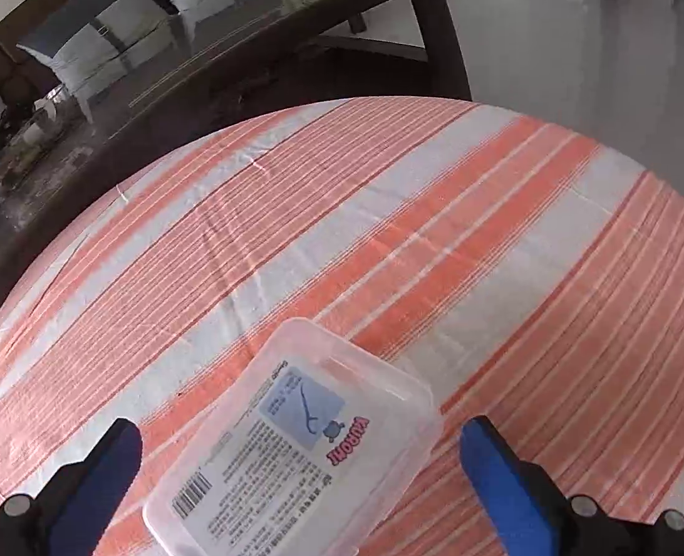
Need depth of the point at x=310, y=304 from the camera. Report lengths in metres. The camera is 0.171 metres from the point at x=310, y=304.
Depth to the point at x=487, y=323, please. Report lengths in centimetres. Depth: 14.2 centimetres.
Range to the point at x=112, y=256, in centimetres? 24.9 centimetres, roughly.
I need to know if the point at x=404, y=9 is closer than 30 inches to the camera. no
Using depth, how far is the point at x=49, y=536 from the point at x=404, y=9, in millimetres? approx 2164 millimetres
